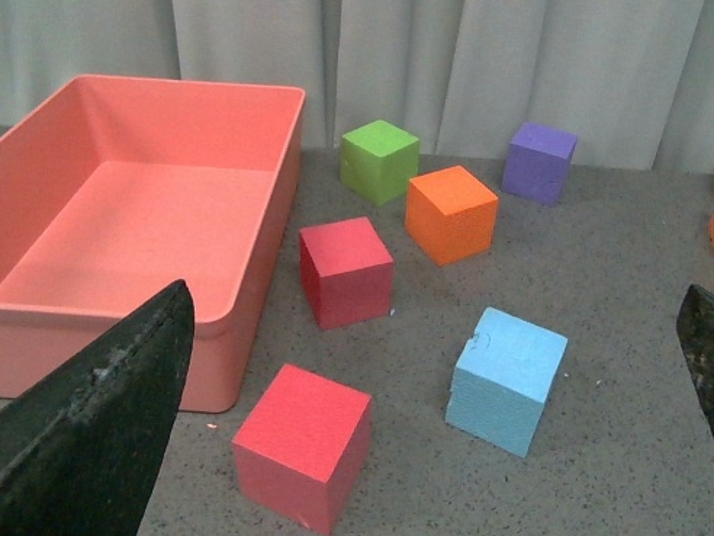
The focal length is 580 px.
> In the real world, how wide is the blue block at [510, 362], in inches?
Approximately 2.2 in.
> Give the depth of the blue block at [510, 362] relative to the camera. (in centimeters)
Roughly 37.0 cm.
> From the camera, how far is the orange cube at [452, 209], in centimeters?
50.9 cm, roughly.
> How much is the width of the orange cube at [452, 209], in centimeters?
About 9.0 cm, judging by the image.
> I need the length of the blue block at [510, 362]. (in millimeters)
It measures roughly 82 mm.
